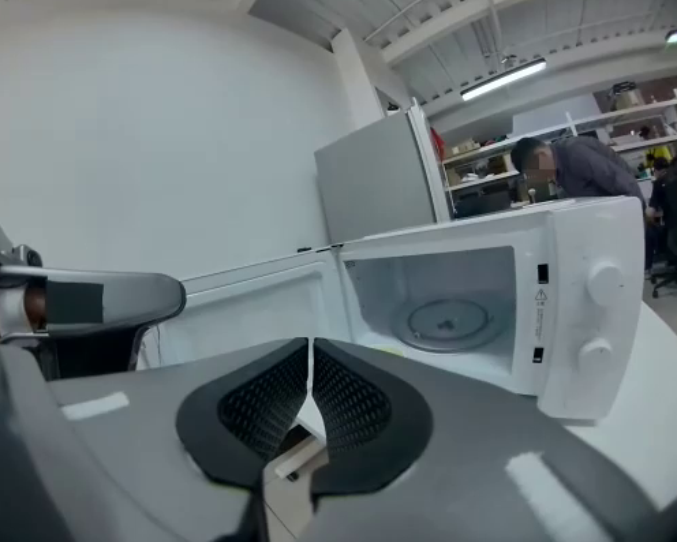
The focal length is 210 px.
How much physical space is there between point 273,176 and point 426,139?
652 mm

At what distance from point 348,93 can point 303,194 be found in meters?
1.091

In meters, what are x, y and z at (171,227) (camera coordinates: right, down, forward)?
(-0.557, -0.135, 0.550)

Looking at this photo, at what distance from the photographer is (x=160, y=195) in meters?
0.517

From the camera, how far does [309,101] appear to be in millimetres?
1007

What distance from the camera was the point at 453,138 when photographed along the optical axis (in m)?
2.822

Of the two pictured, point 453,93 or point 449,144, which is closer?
point 453,93

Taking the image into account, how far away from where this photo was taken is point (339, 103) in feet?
3.954

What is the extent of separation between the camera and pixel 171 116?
1.660 ft

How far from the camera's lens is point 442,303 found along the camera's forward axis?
486 mm

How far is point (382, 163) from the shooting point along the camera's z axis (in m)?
0.742

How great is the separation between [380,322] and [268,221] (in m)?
0.617

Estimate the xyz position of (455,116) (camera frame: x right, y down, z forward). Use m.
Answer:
(1.856, -2.282, 2.454)

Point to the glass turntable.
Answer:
[444, 321]

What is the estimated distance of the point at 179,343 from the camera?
216mm

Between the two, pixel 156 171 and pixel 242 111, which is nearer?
pixel 156 171

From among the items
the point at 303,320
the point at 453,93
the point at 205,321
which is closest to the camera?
the point at 205,321

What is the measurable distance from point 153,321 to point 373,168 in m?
0.846
